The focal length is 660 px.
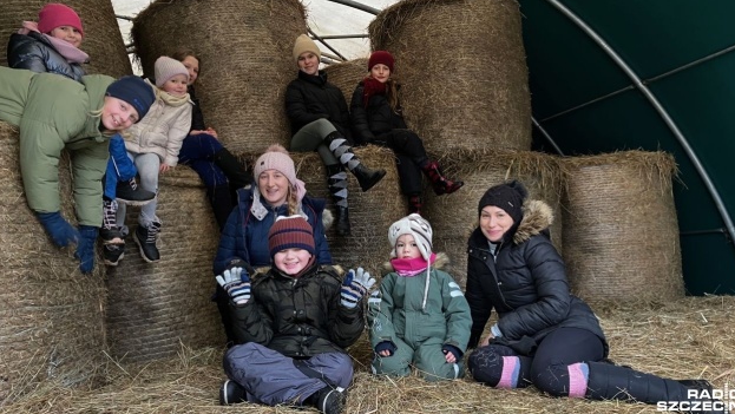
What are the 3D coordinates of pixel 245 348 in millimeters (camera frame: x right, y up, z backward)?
(-480, -559, -2618)

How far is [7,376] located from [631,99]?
17.7 ft

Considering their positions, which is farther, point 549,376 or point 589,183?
point 589,183

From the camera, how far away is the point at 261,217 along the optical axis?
3352 millimetres

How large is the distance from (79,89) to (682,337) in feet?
10.9

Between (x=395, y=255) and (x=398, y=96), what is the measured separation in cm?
239

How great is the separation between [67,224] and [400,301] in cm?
146

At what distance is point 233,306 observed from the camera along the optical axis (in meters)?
2.69

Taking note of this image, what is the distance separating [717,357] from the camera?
3170mm

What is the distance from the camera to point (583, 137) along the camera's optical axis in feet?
22.3

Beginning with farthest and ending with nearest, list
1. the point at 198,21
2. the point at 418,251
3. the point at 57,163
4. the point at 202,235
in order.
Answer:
the point at 198,21, the point at 202,235, the point at 418,251, the point at 57,163

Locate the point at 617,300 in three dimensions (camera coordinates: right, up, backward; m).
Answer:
(1.97, -0.73, -5.22)

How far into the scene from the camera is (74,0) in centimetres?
403

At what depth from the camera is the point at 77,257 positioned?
9.05ft

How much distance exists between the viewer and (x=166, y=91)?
392cm

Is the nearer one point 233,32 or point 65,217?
point 65,217

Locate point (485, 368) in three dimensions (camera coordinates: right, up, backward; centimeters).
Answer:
(49, -67, -274)

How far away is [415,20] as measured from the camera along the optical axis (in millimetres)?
5263

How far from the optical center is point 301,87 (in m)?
4.76

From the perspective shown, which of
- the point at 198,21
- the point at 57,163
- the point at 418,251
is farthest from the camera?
the point at 198,21

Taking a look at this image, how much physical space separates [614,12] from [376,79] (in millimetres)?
2145

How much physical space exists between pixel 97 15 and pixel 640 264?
4.34 m

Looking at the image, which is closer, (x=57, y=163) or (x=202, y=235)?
(x=57, y=163)
